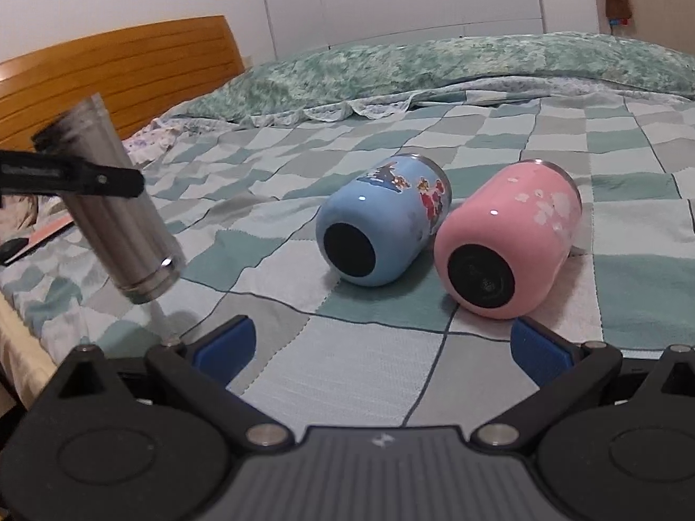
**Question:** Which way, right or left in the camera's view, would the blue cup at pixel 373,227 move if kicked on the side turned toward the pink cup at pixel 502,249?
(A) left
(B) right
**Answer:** A

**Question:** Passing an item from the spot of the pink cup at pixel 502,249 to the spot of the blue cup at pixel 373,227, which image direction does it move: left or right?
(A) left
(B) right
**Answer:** A

